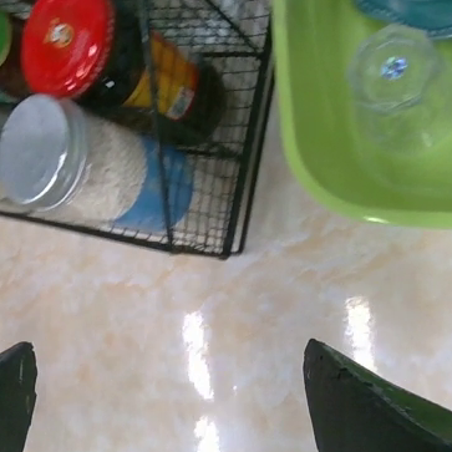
Horizontal direction the red-lidded jar near (82, 54) must be moved in the image to align with the gripper: right.
The translation of the lime green plastic tub near (442, 187) that puts it where the red-lidded jar near (82, 54) is, in camera coordinates, is 8.6in to the left, 2.2in up and 2.4in back.
